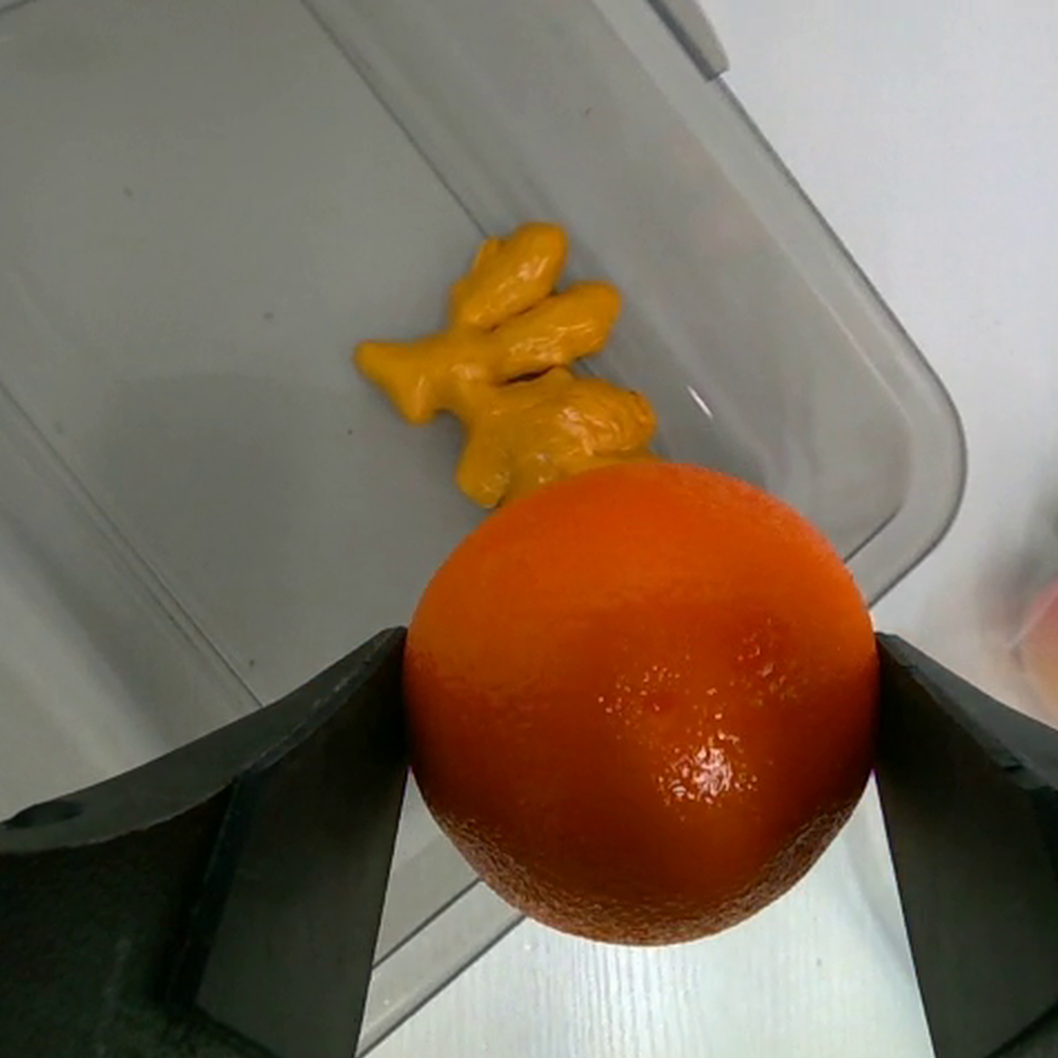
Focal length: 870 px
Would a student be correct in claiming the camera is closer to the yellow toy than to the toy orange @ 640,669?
no
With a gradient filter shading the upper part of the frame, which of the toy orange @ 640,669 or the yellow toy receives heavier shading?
the yellow toy
